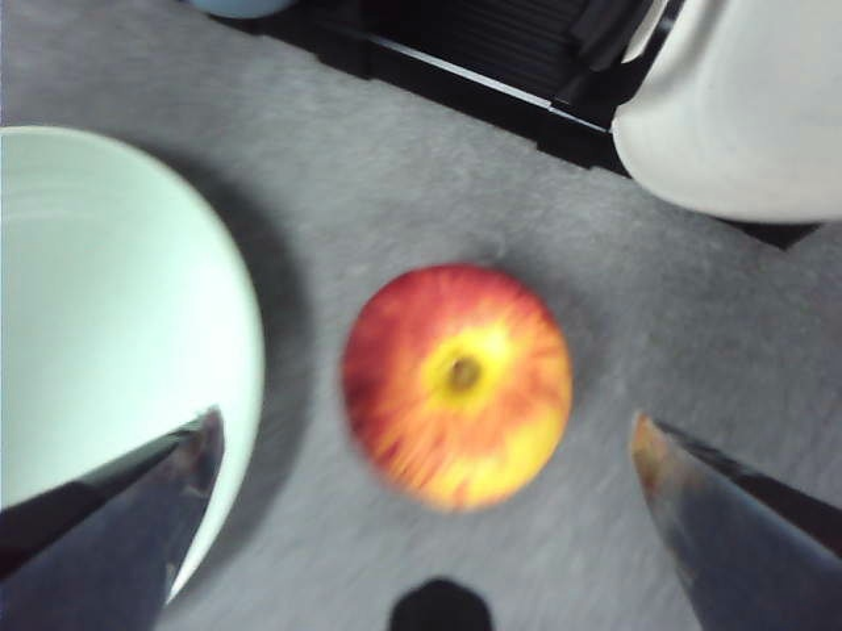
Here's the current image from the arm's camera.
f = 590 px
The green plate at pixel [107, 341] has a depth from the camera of 23.5 centimetres.
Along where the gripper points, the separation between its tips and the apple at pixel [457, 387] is 2.8 centimetres.
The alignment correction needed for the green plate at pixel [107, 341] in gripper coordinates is 12.7 centimetres left and 2.3 centimetres down.
